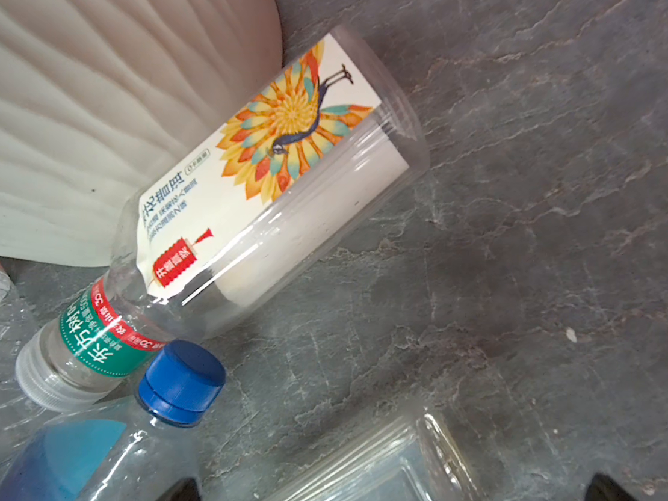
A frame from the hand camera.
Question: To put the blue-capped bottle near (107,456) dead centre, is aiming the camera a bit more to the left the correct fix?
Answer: yes

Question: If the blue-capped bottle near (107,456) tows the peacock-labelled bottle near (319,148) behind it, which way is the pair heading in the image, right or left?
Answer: left

